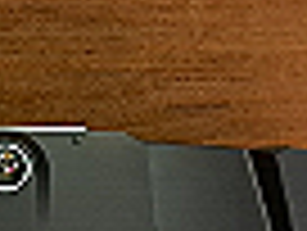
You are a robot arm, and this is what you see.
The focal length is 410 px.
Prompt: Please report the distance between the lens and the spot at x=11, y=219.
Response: Approx. 406 mm

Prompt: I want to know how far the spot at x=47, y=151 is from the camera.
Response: Approx. 447 mm

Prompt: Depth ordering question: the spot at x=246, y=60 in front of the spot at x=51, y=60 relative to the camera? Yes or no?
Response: No

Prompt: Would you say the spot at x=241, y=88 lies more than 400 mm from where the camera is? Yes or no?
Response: Yes

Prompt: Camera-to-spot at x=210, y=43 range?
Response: Approx. 970 mm

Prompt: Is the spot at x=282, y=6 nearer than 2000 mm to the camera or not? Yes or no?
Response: Yes

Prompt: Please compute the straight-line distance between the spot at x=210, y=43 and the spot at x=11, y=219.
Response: Approx. 682 mm

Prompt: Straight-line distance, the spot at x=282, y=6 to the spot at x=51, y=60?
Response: Approx. 615 mm

